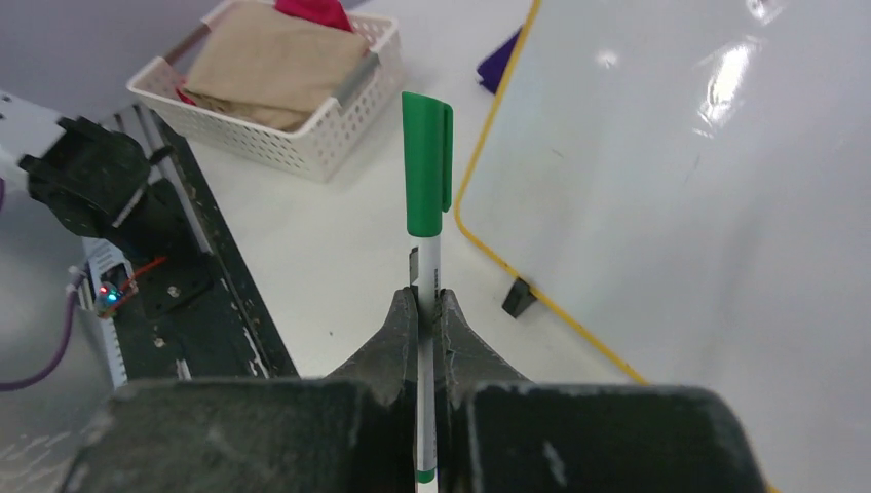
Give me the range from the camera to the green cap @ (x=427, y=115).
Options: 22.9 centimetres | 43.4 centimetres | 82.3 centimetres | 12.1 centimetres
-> 12.1 centimetres
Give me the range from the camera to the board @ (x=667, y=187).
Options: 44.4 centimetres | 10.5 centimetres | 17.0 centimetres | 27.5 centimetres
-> 27.5 centimetres
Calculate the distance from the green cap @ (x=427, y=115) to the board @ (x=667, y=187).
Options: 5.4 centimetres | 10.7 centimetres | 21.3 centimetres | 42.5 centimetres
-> 21.3 centimetres
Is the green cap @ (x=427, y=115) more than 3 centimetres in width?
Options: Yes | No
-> No
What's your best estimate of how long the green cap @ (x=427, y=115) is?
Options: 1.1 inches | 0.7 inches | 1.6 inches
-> 1.6 inches
